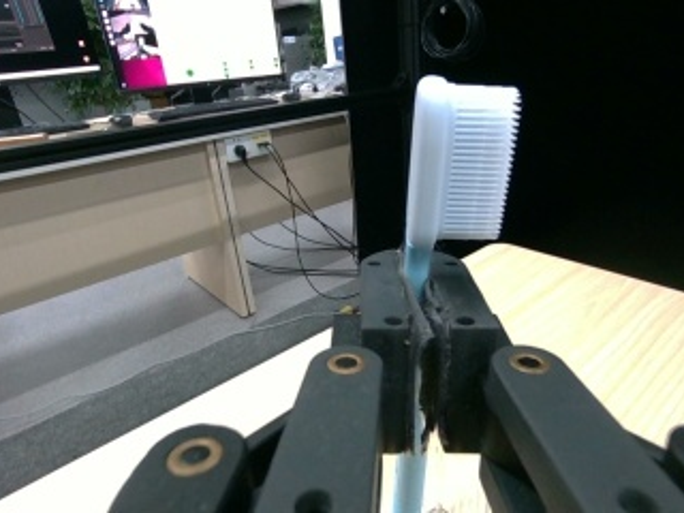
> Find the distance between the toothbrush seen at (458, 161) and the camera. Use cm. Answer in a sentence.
Relative to the camera, the toothbrush seen at (458, 161) sits at a depth of 8.7 cm.
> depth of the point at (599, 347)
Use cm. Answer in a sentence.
The camera sees the point at (599, 347) at a depth of 40.4 cm.
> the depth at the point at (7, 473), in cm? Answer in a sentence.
The distance from the camera to the point at (7, 473) is 100.6 cm.
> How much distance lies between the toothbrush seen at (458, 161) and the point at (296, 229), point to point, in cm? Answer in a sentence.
distance from the toothbrush seen at (458, 161) to the point at (296, 229) is roughly 170.2 cm
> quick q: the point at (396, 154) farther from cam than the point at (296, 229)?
no
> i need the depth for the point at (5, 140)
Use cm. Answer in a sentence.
Seen from the camera, the point at (5, 140) lies at a depth of 106.8 cm.
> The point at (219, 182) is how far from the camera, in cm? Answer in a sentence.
From where the picture was taken, the point at (219, 182) is about 128.5 cm away.
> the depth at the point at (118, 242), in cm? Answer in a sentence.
The depth of the point at (118, 242) is 118.8 cm.
